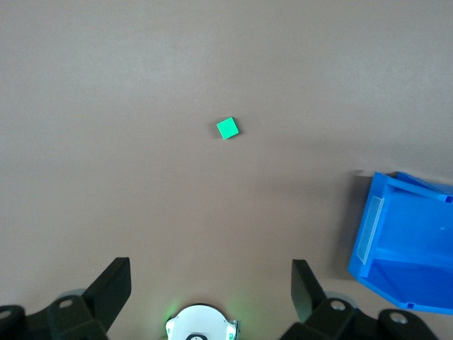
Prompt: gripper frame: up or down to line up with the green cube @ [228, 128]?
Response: Up

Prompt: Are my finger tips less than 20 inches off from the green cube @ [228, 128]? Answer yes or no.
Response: Yes

